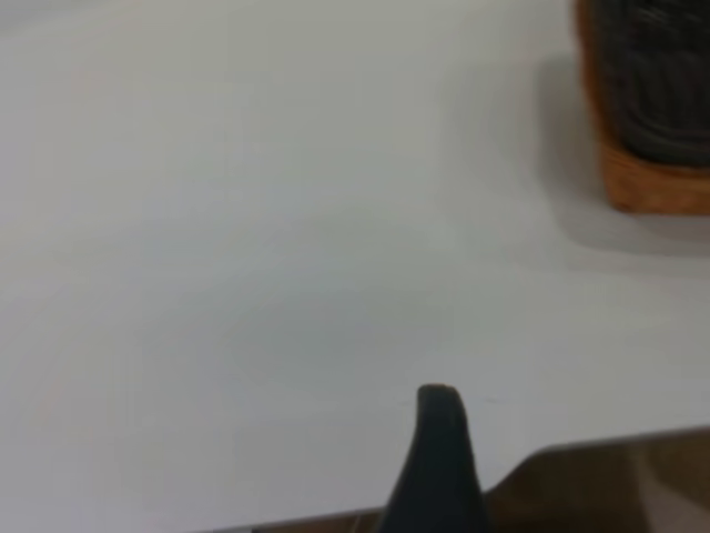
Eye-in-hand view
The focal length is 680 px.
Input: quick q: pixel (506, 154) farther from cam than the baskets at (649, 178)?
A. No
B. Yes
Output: B
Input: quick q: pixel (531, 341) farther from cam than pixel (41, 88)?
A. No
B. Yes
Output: A
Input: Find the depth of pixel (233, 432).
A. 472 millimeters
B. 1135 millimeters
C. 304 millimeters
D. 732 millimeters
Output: A
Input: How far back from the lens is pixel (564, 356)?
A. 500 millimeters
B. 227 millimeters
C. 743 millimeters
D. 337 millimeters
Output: A
